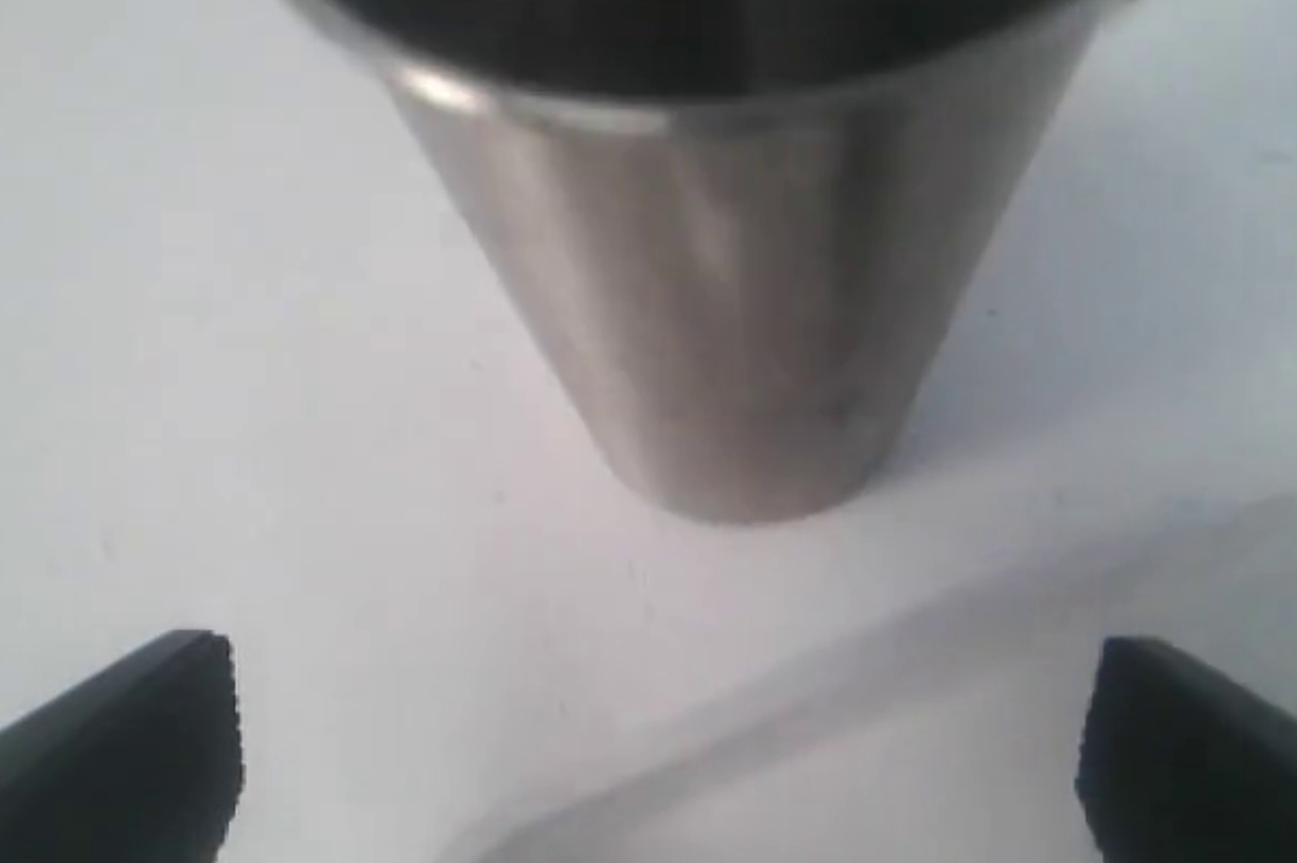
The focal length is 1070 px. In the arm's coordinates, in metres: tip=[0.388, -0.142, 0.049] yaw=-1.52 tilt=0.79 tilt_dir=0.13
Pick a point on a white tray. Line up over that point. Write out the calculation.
White tray: pixel (859, 816)
Going straight down, the gripper lands at: (684, 759)
Gap right in the image ≈ 0.028 m
Gap up in the image ≈ -0.008 m
Image right, in the arm's axes = (cos(yaw), sin(yaw)) = (cos(-1.52), sin(-1.52)) = (0.051, -0.999)
Image up, in the arm's axes = (-sin(yaw), cos(yaw)) = (0.999, 0.051)
Move = gap right · image right + gap up · image up = 0.028 · (0.051, -0.999) + (-0.008) · (0.999, 0.051) = (-0.007, -0.028) m
Goal = tip + move = (0.388, -0.142) + (-0.007, -0.028) = (0.381, -0.170) m
Length of the move = √((-0.007)² + (-0.028)²) = 0.029 m
Lined up already (within 0.02 m)? 0.029 ≥ 0.02, so no
